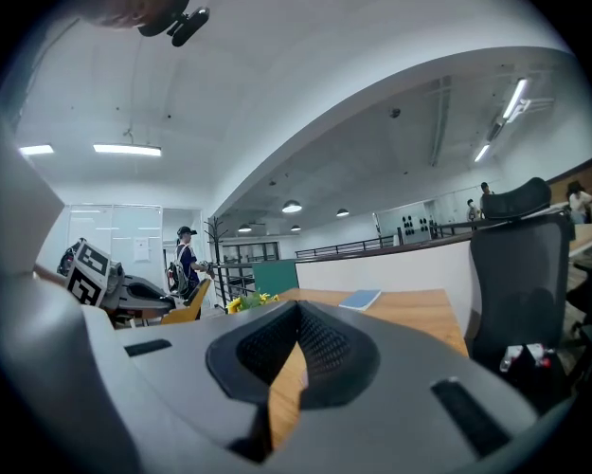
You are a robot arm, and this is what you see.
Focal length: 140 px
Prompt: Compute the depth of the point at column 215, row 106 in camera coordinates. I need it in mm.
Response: 1830 millimeters

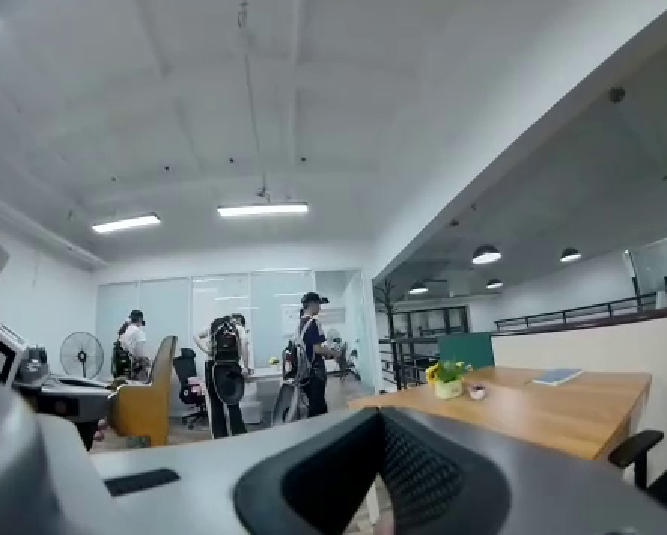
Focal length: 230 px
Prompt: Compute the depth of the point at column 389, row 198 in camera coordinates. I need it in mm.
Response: 3319 millimeters

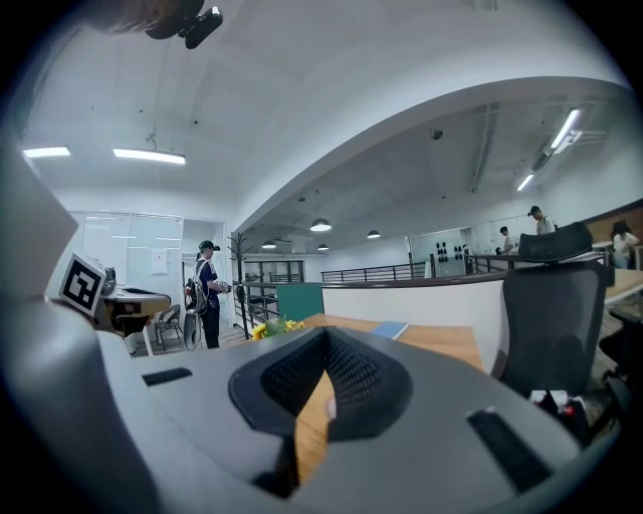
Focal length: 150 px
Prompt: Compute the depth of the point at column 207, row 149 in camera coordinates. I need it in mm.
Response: 2238 millimeters

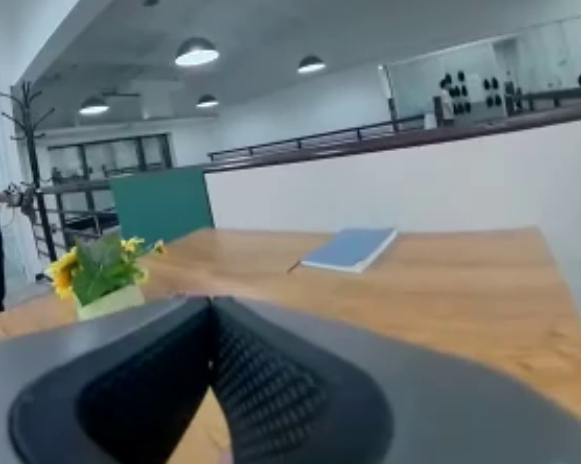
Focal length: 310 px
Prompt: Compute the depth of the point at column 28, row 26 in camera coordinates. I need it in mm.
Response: 1783 millimeters

